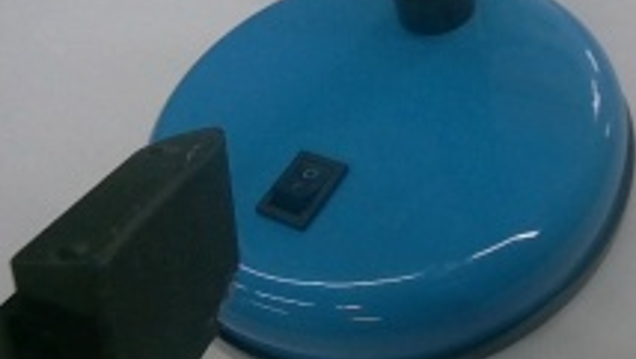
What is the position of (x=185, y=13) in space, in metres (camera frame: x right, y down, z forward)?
(-0.052, -0.068, 0.275)

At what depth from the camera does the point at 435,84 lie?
177 mm

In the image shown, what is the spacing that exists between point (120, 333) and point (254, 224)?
0.302ft

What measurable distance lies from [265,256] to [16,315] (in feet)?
0.286

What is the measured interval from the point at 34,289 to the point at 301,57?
13.6cm

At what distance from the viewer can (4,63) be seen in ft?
0.939

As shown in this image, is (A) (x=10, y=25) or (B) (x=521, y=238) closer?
(B) (x=521, y=238)

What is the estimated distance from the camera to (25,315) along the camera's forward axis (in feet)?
0.241

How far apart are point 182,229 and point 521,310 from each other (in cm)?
9.1

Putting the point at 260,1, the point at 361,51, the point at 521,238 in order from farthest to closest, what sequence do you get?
the point at 260,1, the point at 361,51, the point at 521,238

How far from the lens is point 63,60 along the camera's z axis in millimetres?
276

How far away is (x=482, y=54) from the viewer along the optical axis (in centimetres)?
17.9

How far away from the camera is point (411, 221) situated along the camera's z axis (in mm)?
153

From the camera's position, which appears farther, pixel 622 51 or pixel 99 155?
pixel 99 155

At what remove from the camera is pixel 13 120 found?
260 mm

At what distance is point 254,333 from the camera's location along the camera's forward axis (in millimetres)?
160

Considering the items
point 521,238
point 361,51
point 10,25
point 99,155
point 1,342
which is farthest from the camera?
point 10,25

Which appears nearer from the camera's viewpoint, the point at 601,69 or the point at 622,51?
the point at 601,69

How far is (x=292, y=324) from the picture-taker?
0.501ft

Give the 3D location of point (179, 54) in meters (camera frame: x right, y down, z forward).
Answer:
(-0.051, -0.048, 0.259)

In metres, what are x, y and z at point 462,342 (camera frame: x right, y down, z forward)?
(0.034, 0.038, 0.147)

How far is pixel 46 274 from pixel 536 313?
113 mm

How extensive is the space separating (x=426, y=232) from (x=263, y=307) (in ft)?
0.137
